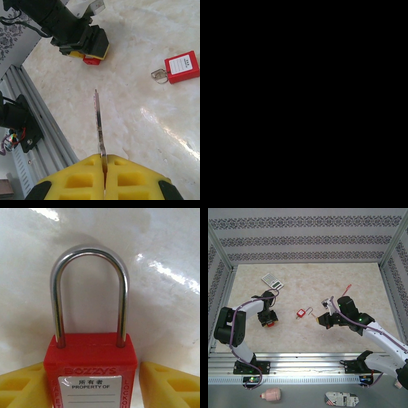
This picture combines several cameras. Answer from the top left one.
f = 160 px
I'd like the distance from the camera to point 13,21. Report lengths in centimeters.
Around 59.9 cm.
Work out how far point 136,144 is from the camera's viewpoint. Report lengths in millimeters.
Around 270 mm.
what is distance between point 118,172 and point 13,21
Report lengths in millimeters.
roughly 697 mm
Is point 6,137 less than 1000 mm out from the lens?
Yes
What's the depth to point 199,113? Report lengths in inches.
Close to 9.3 in.
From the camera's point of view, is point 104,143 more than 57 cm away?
No
